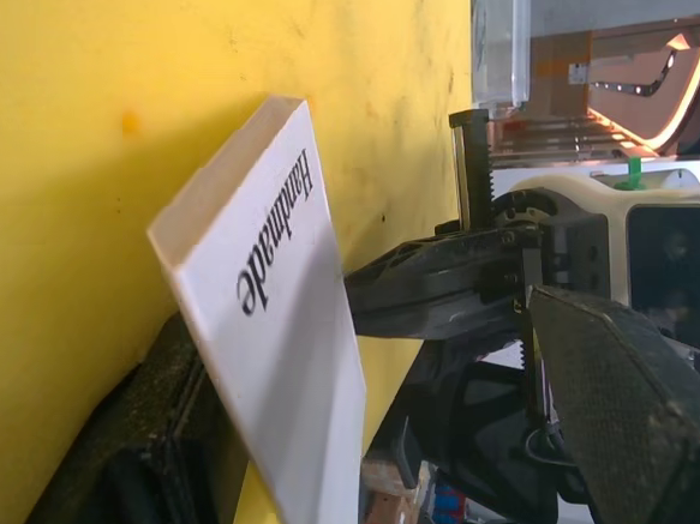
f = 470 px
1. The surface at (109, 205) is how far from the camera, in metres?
0.068 metres or so.
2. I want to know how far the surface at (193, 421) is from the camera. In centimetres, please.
Depth: 6.1 centimetres.
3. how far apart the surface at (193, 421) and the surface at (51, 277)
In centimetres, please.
Close to 2.6 centimetres.
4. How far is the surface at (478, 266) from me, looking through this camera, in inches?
5.9 inches, roughly.
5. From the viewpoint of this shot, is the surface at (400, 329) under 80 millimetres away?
No
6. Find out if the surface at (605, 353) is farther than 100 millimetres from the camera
No
